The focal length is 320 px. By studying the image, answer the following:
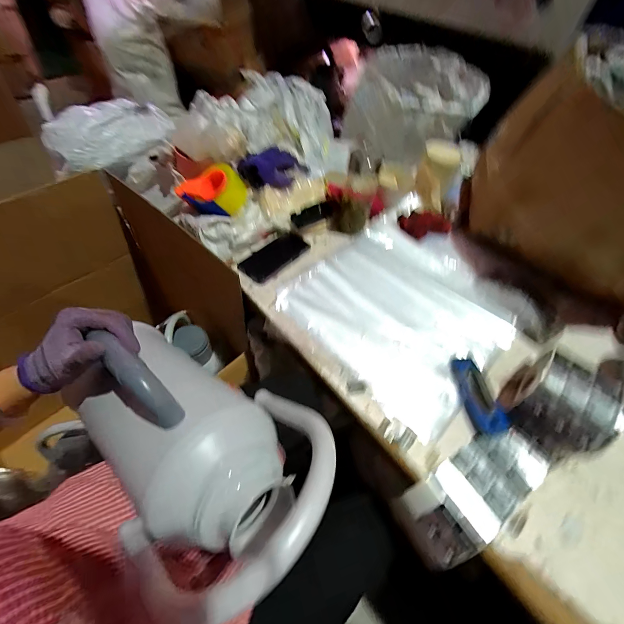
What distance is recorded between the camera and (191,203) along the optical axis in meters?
0.806

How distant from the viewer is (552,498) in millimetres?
463

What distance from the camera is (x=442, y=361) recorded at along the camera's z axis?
0.579 metres

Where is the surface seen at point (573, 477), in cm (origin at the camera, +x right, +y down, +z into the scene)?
(39.9, 25.3, 48.1)

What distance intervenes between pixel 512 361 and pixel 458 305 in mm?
142

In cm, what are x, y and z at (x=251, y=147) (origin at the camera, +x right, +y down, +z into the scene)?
(-17.3, -47.5, 90.9)

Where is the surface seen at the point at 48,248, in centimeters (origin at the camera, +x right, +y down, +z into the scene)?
(-70.9, -17.2, 84.9)

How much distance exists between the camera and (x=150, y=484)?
0.281 meters

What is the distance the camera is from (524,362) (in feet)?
1.970

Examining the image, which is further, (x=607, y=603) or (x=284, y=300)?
(x=284, y=300)

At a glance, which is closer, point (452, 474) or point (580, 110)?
point (452, 474)

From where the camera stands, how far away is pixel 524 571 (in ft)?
1.347

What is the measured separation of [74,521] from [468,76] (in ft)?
4.898

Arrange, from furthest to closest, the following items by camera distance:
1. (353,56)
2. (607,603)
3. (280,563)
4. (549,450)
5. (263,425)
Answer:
(353,56) > (549,450) > (607,603) > (263,425) > (280,563)

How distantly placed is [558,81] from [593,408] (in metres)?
0.556

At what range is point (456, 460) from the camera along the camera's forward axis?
0.488m

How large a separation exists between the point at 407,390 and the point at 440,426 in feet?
0.247

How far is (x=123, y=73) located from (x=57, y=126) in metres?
1.466

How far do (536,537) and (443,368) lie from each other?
25.9 centimetres

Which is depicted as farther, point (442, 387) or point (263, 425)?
point (442, 387)

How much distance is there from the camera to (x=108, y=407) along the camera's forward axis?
1.229 feet

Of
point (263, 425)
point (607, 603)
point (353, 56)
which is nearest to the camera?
point (263, 425)

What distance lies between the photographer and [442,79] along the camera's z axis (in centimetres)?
115.1
